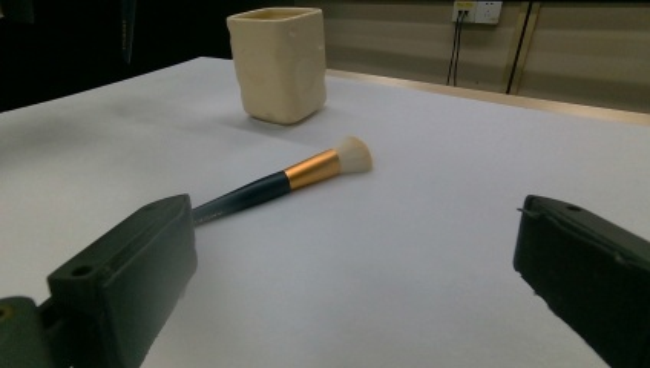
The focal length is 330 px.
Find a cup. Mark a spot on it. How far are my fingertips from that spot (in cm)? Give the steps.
Where the fingertips would meet: at (350, 203), depth ~ 11.2 cm
Cup: at (276, 34), depth ~ 31.0 cm
Forward = object depth - fingertip depth = 31.0 - 11.2 = 19.8 cm
Right of the fingertips ~ -5.3 cm
Down from the fingertips ~ -14.5 cm
Straight-line distance = sqrt(forward**2 + right**2 + down**2) = sqrt(19.8**2 + (-5.3)**2 + (-14.5)**2) = 25.1 cm
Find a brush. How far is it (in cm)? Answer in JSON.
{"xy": [345, 158], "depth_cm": 27.2}
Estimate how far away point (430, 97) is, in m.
0.415
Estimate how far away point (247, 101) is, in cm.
37.4
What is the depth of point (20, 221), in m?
0.255
